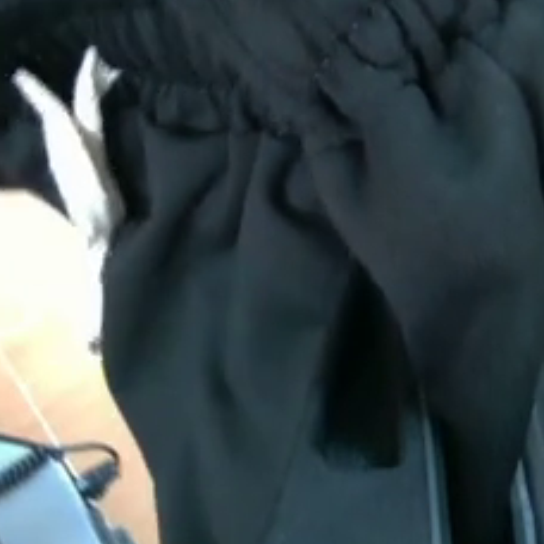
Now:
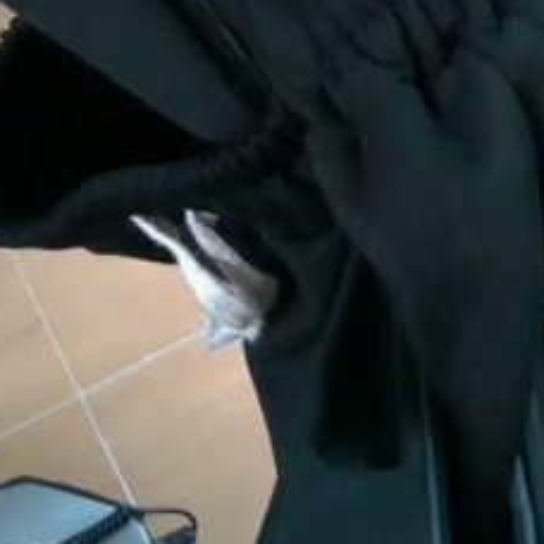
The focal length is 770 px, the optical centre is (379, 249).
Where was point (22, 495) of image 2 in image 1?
out of view
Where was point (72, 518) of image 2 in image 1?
out of view
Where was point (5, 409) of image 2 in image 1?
out of view
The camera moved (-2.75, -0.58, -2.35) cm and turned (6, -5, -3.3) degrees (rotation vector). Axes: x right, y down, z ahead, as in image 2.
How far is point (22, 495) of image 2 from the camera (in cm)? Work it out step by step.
Same point in image 1: out of view, so can't triangulate
Depth ≈ 92.5 cm
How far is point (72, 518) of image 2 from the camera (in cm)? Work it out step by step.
Same point in image 1: out of view, so can't triangulate
Depth ≈ 91.6 cm
